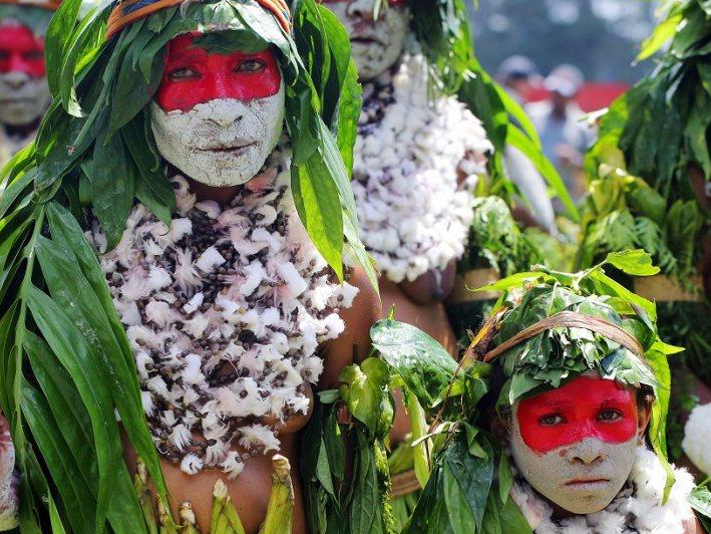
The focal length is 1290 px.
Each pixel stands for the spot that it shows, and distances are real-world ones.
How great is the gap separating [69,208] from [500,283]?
3.73 feet

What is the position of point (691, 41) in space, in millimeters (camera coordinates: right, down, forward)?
(1124, -753, 4333)

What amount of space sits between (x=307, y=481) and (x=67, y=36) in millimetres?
1284

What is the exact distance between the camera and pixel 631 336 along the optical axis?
3214mm

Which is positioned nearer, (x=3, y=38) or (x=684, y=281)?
(x=684, y=281)

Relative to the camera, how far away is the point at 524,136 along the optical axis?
494 cm

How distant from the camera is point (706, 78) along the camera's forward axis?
4.24 meters

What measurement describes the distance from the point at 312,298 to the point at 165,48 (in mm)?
706

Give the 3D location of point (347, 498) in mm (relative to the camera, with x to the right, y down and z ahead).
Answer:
(-20, 588, 3273)

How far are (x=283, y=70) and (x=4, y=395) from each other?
41.1 inches

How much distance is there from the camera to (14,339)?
3.00 m

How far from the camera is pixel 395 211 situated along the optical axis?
4148 millimetres

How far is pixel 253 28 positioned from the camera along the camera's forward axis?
121 inches

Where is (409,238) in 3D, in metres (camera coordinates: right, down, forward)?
(0.17, -0.09, 4.12)

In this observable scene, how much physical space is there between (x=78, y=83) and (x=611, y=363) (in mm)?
1483

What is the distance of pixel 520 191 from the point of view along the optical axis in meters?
4.93

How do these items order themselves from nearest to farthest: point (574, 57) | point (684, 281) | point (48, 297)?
1. point (48, 297)
2. point (684, 281)
3. point (574, 57)

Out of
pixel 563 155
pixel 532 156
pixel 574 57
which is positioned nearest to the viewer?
pixel 532 156

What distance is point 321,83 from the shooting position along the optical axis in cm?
338

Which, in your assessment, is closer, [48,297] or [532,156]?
[48,297]

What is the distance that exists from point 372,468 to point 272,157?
2.75 ft

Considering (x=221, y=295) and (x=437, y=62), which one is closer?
(x=221, y=295)

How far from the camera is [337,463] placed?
10.6 feet
